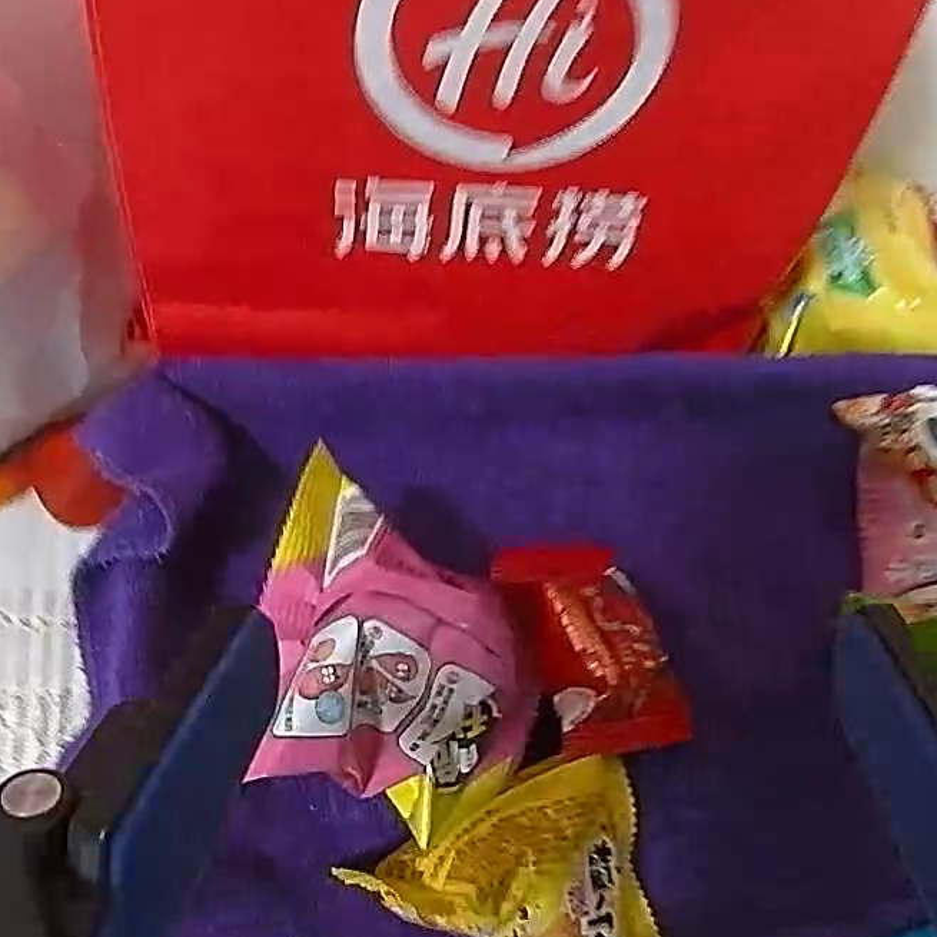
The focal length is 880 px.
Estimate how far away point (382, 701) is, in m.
0.195
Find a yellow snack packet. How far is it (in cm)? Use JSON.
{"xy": [535, 879], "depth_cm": 18.3}
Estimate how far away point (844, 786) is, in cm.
25.5
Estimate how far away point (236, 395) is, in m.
0.279
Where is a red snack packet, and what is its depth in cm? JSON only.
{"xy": [607, 678], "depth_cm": 23.5}
